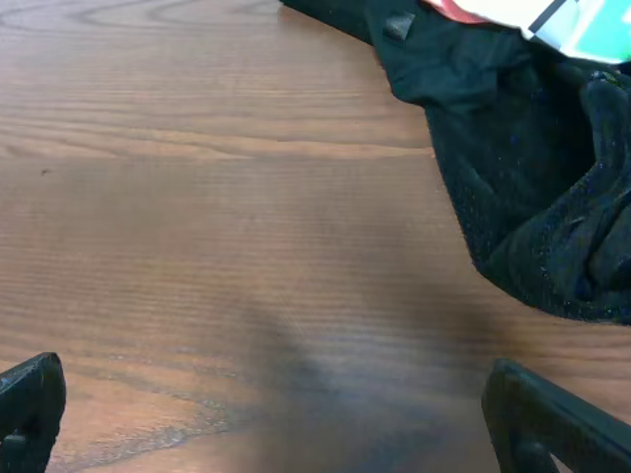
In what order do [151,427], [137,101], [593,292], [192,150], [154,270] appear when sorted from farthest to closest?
[137,101]
[192,150]
[154,270]
[593,292]
[151,427]

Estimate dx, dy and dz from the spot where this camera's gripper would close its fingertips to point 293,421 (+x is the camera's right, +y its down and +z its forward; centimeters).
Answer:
(-0.1, 5.2, 10.6)

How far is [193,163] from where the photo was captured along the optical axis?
31.2 cm

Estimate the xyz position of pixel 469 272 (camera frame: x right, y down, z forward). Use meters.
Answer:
(0.087, 0.020, 0.251)

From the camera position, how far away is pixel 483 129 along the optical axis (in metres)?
0.306

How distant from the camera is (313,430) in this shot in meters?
0.198

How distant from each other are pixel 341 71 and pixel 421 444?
1.007 feet

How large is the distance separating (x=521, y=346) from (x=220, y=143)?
0.240 m

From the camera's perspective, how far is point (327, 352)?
0.726 ft

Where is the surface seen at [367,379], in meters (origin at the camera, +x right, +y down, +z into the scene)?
(0.025, 0.070, 0.213)

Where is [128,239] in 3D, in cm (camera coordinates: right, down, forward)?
(-12.2, 0.2, 26.7)

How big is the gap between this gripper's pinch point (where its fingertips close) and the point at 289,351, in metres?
0.130

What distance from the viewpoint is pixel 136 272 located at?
25.1 centimetres

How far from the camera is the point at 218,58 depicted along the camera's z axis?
15.88 inches

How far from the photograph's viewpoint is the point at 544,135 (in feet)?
0.961

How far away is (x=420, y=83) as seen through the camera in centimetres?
33.1

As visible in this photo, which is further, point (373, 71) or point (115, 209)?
point (373, 71)

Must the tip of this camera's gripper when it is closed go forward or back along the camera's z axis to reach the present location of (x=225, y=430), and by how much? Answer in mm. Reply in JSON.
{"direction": "forward", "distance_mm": 103}

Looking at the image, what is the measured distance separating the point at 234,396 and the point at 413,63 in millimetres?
282

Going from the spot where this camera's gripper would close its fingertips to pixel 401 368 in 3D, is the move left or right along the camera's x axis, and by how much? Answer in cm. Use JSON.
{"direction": "right", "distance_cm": 5.2}

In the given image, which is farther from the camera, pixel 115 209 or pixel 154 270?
pixel 115 209

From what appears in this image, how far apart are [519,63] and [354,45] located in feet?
0.541

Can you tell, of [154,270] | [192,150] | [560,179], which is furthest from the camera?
[192,150]

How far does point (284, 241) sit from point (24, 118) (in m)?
0.275

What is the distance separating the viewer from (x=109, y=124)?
344mm

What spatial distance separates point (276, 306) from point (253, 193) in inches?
3.55

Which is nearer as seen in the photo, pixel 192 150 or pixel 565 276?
pixel 565 276
